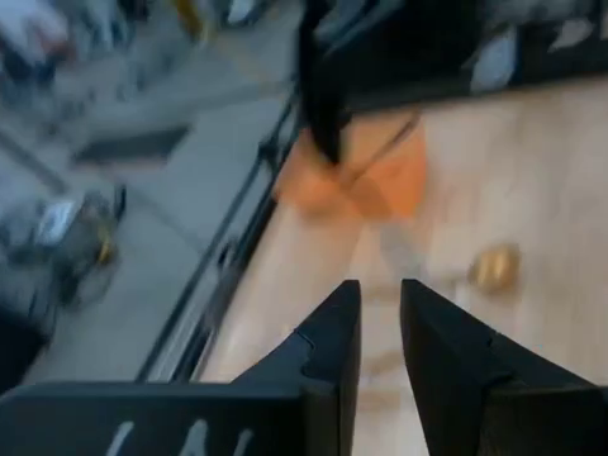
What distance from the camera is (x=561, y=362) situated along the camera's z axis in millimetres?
316

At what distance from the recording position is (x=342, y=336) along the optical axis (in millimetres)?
72

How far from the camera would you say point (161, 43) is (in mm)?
4649

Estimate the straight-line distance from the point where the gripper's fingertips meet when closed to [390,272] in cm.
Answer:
35.9

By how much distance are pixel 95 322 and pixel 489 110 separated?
216.0 cm

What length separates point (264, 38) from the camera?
3.720 metres

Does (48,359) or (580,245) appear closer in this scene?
(580,245)

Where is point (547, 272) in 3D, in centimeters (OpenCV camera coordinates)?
(23.2, 4.3, 36.8)

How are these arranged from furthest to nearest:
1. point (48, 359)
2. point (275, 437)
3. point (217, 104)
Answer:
1. point (217, 104)
2. point (48, 359)
3. point (275, 437)

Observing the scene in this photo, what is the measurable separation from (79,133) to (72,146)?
20.6 centimetres

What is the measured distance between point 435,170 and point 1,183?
349.6cm

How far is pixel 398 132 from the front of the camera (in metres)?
0.523

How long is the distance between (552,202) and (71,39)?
17.347ft

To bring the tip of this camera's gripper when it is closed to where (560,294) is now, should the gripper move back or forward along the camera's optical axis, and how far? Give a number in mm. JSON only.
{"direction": "forward", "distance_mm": 243}

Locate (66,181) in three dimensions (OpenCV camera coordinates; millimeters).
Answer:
(-1938, -379, 3547)

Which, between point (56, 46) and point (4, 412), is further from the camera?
point (56, 46)

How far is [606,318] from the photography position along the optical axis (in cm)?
32.0

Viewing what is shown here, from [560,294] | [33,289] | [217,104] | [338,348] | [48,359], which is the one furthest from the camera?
[217,104]

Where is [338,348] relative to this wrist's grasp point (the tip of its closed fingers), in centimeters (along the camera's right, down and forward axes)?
(-1.5, 0.0, -4.1)

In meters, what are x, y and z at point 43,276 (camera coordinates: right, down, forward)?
(-1.578, 0.298, 2.639)

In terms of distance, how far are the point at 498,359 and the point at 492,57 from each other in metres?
0.636

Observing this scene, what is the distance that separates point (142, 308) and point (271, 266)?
5.568ft

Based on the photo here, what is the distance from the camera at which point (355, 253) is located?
0.499 metres

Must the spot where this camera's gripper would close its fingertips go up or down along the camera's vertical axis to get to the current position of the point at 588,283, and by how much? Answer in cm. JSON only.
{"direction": "down", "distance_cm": 3.0}

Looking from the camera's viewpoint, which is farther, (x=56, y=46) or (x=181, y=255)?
(x=56, y=46)

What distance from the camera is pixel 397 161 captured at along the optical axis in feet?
1.748

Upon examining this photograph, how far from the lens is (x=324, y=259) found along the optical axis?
0.519 meters
